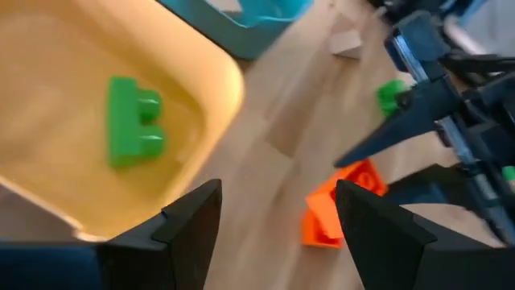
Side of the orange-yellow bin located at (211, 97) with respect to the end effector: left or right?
left
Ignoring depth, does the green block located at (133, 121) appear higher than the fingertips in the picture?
yes
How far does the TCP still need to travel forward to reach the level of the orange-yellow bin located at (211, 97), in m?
0.124 m
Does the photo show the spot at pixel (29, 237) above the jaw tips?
no
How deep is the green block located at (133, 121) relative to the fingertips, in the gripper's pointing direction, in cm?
9.1 cm
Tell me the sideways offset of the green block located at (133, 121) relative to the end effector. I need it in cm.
left: 10.4 cm
